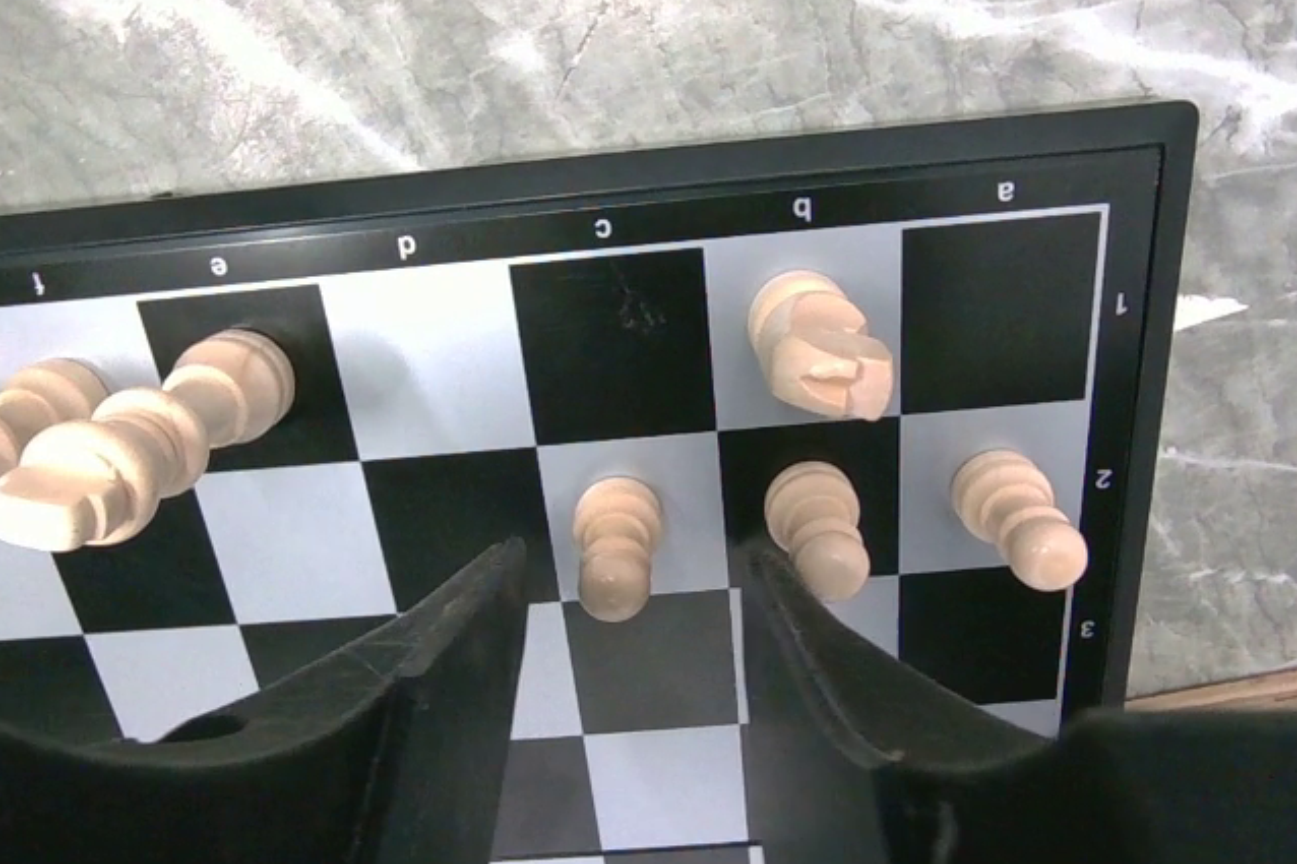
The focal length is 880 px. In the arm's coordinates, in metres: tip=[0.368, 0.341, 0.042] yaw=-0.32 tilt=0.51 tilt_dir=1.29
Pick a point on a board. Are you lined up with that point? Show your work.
Board: at (501, 303)
Spot straight below the gripper: (630, 561)
Error right in the picture ≈ -0.021 m
Error up in the picture ≈ 0.041 m
Picture right, in the arm's axes = (cos(yaw), sin(yaw)) = (cos(-0.32), sin(-0.32)) = (0.949, -0.315)
Picture up, in the arm's axes = (-sin(yaw), cos(yaw)) = (0.315, 0.949)
Move = error right × picture right + error up × picture up = -0.021 × (0.949, -0.315) + 0.041 × (0.315, 0.949) = (-0.007, 0.046) m
Target = tip + move = (0.368, 0.341) + (-0.007, 0.046) = (0.361, 0.387) m
Length of the move = √((-0.007)² + 0.046²) = 0.047 m
Lined up (within 0.02 m)? 0.047 ≥ 0.02, so no
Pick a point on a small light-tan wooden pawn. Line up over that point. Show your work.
Small light-tan wooden pawn: at (1005, 497)
Spot straight below the gripper: (630, 561)
Error right in the picture ≈ 0.061 m
Error up in the picture ≈ 0.012 m
Picture right, in the arm's axes = (cos(yaw), sin(yaw)) = (cos(-0.32), sin(-0.32)) = (0.949, -0.315)
Picture up, in the arm's axes = (-sin(yaw), cos(yaw)) = (0.315, 0.949)
Move = error right × picture right + error up × picture up = 0.061 × (0.949, -0.315) + 0.012 × (0.315, 0.949) = (0.062, -0.008) m
Target = tip + move = (0.368, 0.341) + (0.062, -0.008) = (0.430, 0.333) m
Length of the move = √(0.062² + (-0.008)²) = 0.063 m
Lined up to begin with (within 0.02 m)? 0.063 ≥ 0.02, so no
